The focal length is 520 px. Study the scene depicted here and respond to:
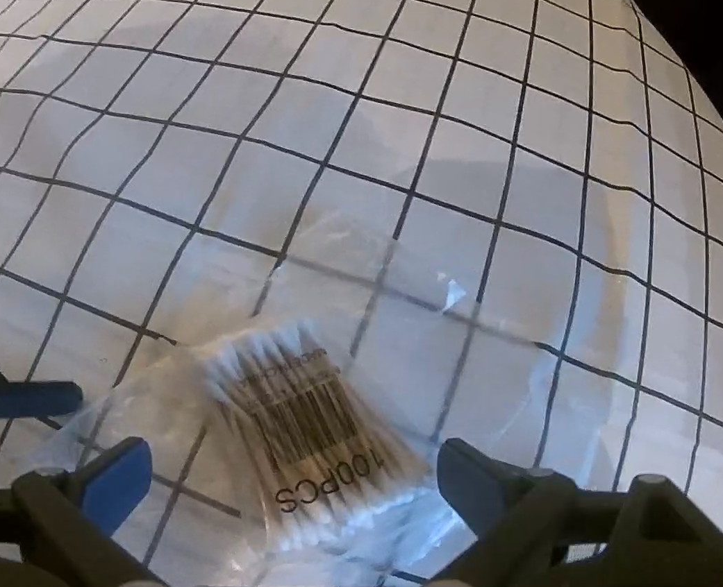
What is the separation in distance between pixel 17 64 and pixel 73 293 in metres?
0.165

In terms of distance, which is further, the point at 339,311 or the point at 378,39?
the point at 378,39

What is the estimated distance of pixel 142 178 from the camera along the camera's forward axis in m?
0.197

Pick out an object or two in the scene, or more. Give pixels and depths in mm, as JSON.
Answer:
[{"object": "table", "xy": [238, 60], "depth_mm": 228}]

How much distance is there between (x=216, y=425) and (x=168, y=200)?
0.092m

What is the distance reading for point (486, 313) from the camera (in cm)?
18.3

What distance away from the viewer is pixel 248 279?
0.598 ft

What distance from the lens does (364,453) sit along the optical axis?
0.143 m

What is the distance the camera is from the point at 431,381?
0.170 meters

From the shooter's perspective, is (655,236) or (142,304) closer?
(142,304)

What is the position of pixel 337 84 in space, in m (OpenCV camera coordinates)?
(-0.009, -0.096, 0.224)

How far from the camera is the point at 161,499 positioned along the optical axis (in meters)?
0.150

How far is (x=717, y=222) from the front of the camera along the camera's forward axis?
0.216 meters

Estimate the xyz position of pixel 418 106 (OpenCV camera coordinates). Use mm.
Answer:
(27, -84, 222)

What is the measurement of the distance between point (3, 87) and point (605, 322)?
317 millimetres

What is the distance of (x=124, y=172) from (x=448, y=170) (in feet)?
0.444

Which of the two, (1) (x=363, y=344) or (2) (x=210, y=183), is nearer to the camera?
(1) (x=363, y=344)

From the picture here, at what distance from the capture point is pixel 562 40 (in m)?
0.255
